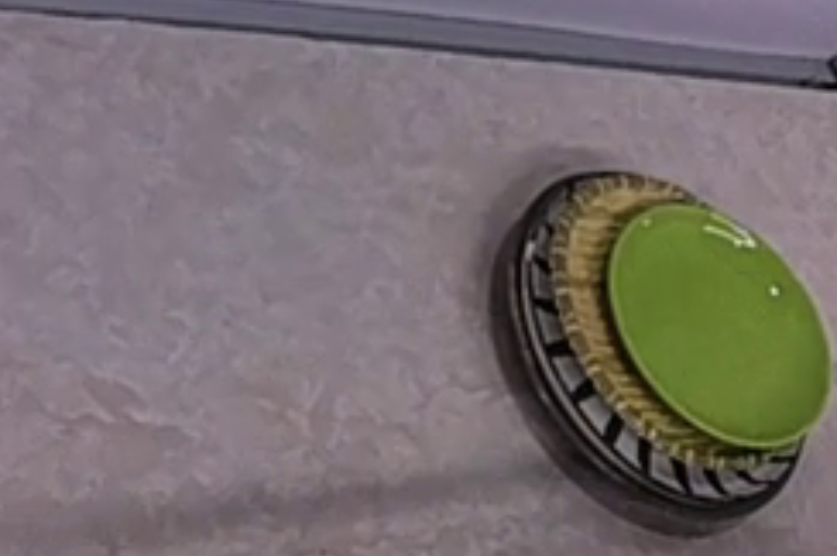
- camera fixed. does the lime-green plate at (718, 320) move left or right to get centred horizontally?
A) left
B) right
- A
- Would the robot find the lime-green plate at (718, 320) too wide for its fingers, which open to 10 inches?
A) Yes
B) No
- B
